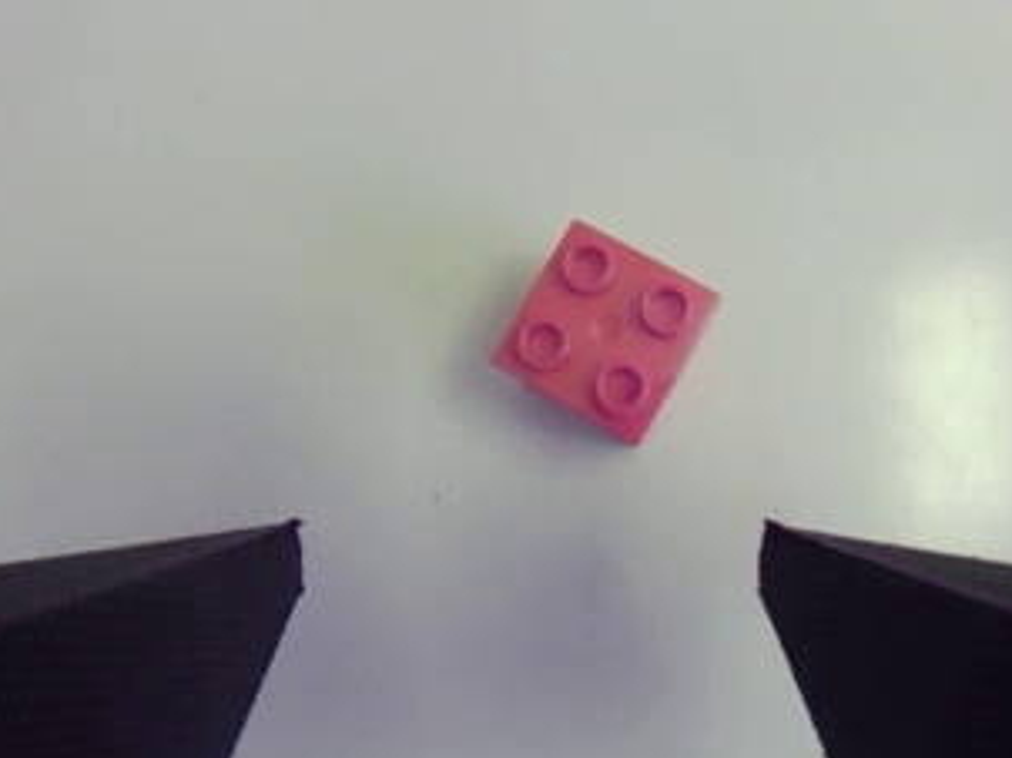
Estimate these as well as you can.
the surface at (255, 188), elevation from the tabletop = 0 inches
